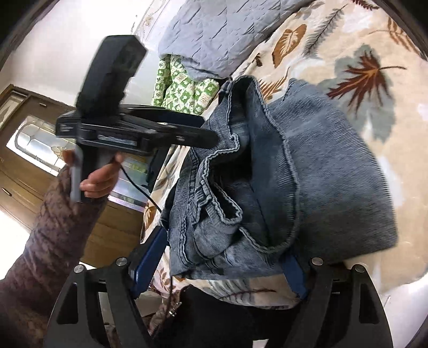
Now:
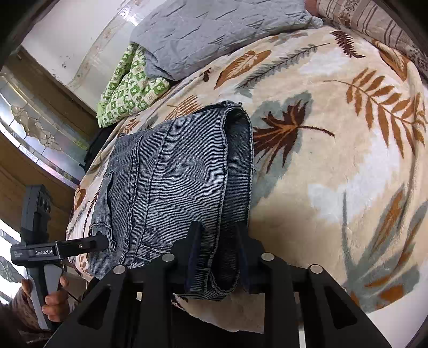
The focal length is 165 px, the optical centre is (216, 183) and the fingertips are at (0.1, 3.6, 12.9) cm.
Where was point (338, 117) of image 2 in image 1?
[398, 55]
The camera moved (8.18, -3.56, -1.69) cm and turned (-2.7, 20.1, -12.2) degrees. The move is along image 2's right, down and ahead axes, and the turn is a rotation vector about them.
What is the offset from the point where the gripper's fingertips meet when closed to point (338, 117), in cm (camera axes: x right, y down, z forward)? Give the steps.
In image 1: (398, 55)
Lens distortion: too large to triangulate
Estimated depth ≈ 12.6 cm
Right of the camera ≈ 12.6 cm
Down from the camera ≈ -6.8 cm
From the fingertips = (right, down, depth) - fingertips = (12.6, -6.8, 12.6) - (0.1, 3.6, 12.9) = (12.5, -10.4, -0.3) cm
Between the fingers? no
